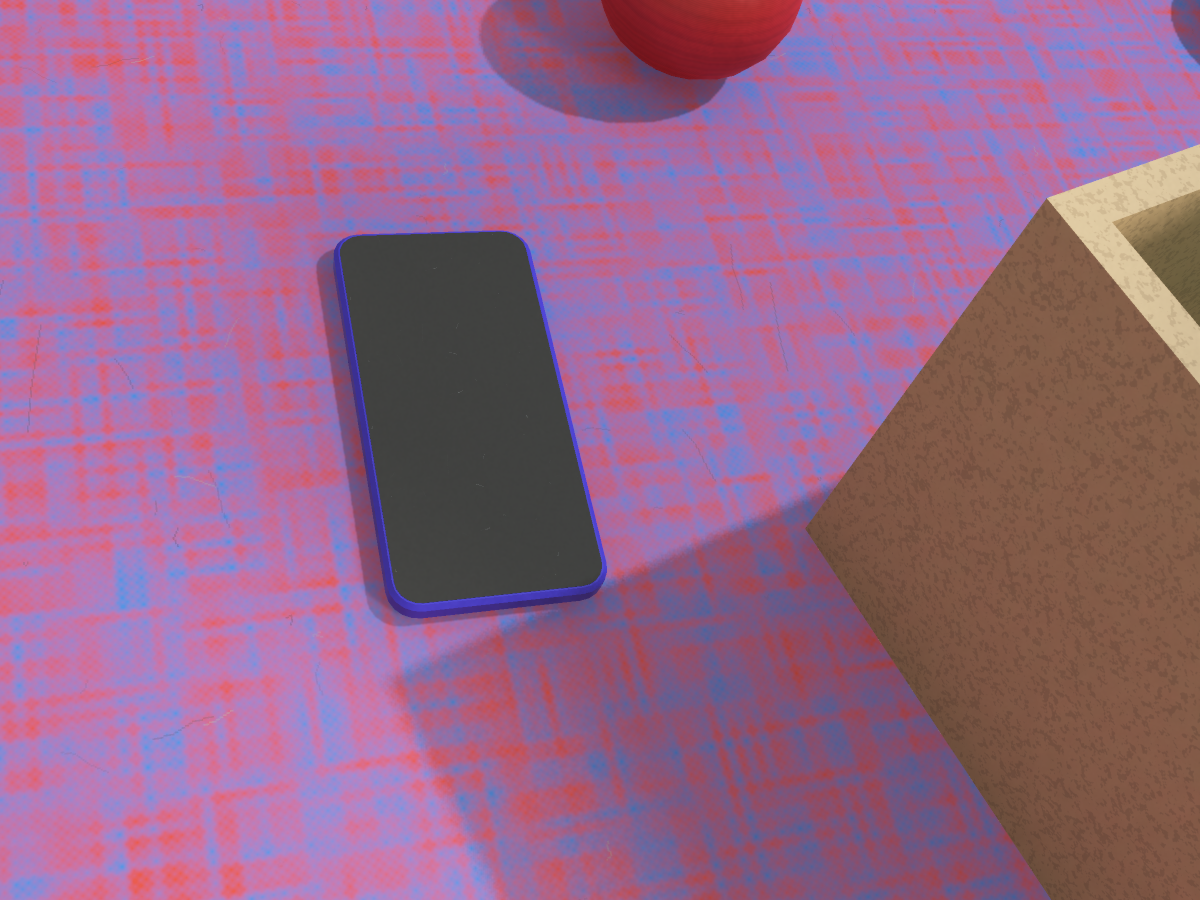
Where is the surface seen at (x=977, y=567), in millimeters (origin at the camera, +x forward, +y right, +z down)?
(412, 109, 34)

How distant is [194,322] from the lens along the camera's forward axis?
47.2 centimetres

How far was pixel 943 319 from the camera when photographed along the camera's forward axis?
1.798 ft

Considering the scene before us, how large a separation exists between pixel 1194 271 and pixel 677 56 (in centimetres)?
21.8

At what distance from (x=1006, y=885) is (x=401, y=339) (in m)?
0.258

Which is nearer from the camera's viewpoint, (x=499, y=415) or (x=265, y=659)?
(x=265, y=659)

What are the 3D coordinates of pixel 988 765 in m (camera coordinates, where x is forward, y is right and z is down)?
(0.439, 0.119, 0.097)

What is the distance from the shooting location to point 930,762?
0.449m

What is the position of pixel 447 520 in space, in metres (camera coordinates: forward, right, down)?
(0.445, -0.048, 0.022)

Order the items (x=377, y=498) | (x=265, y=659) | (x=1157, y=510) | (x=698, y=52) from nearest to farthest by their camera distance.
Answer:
(x=1157, y=510) → (x=265, y=659) → (x=377, y=498) → (x=698, y=52)

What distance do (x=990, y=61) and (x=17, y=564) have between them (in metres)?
0.456

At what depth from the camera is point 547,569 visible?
444mm

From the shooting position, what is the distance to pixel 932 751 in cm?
45.1

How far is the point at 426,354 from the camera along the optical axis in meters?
0.476

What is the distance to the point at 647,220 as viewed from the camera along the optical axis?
1.772 feet

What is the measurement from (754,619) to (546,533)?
0.073 meters

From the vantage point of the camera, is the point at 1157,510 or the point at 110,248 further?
the point at 110,248

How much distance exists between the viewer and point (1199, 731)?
0.358 meters

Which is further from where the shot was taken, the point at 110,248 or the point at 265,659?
the point at 110,248

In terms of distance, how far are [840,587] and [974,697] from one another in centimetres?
6.1

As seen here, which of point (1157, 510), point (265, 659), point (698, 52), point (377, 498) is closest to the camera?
point (1157, 510)

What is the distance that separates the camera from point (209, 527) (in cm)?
43.5

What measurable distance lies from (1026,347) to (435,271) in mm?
214
